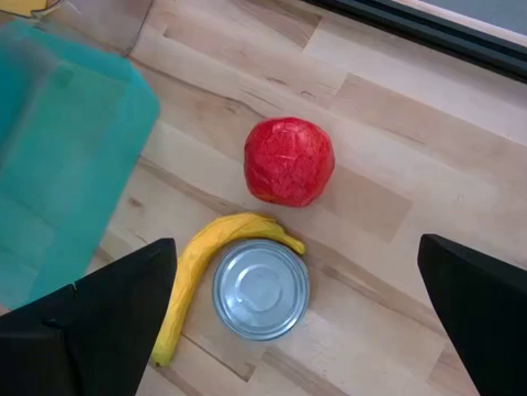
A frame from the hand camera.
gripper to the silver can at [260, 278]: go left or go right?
left
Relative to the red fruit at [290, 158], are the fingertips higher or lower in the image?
lower
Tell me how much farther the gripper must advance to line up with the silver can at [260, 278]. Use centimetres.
about 17.2 cm
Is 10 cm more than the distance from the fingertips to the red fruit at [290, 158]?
no
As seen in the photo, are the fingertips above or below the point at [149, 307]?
above
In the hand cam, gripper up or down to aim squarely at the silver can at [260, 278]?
down
